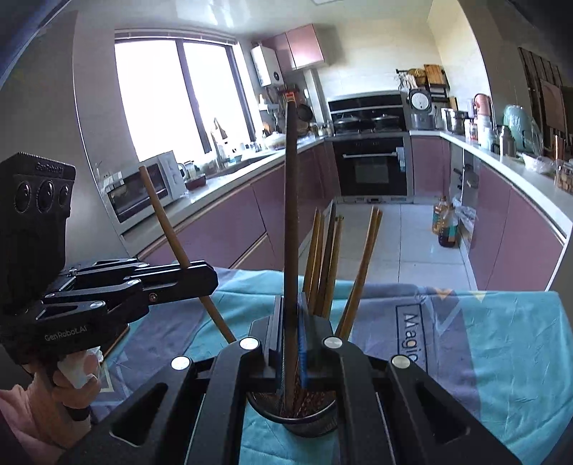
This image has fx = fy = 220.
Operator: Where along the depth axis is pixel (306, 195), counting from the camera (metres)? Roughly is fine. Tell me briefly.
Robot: Estimated at 1.8 meters.
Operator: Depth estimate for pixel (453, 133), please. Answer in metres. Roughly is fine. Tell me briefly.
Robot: Pixel (453, 133) sits about 1.3 meters away.
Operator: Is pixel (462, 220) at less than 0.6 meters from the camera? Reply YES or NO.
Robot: NO.
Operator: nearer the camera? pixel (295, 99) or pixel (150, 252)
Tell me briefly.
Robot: Closer: pixel (150, 252)
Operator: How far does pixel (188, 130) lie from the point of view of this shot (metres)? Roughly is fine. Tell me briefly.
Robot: That's 1.5 meters.
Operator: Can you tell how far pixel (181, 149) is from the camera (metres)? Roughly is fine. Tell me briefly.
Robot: Somewhere near 1.5 meters.
